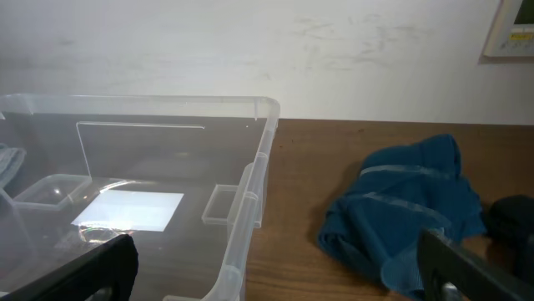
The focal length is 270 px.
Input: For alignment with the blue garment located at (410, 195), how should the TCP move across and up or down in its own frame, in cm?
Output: 15.8 cm to the right / 9.6 cm down
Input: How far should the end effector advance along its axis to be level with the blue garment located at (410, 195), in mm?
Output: 175 mm
